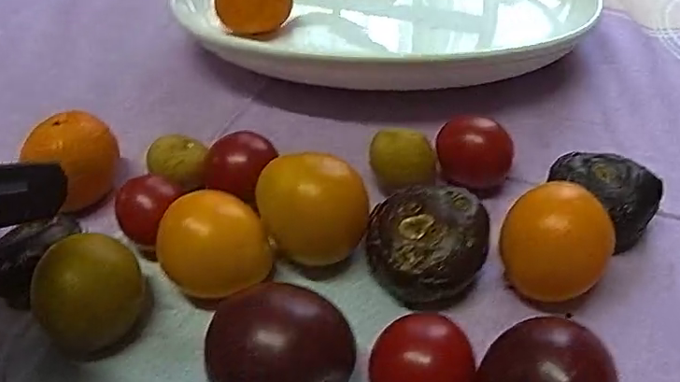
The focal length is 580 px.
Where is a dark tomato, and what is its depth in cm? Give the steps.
Pixel: (419, 358)
Opposite edges: (368, 368), (474, 368)
Size in the image = 474 − 368 = 106 px
True size ≈ 2.9 cm
Depth = focal length × true size ÷ size in the image = 580 × 2.9 ÷ 106 = 15.9 cm
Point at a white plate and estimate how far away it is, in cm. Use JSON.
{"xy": [476, 7], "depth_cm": 32.3}
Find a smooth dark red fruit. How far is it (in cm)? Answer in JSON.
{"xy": [549, 370], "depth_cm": 13.1}
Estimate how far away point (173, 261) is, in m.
0.182
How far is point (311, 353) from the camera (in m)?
0.142
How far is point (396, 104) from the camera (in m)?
0.262
